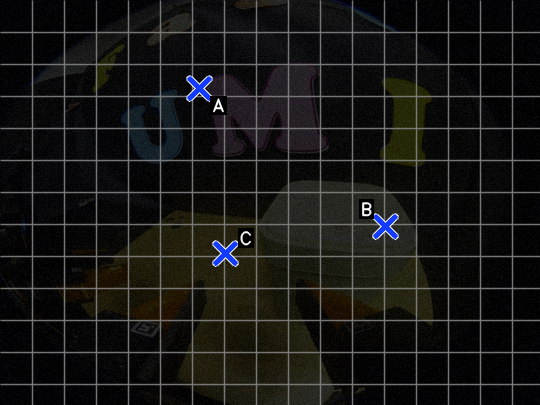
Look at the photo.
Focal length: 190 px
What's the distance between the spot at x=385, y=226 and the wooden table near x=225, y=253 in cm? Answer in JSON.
{"estimate_cm": 48.4}
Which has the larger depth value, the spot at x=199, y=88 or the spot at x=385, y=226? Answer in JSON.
{"estimate": "spot at x=199, y=88"}
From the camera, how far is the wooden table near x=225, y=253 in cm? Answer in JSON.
{"estimate_cm": 54.8}
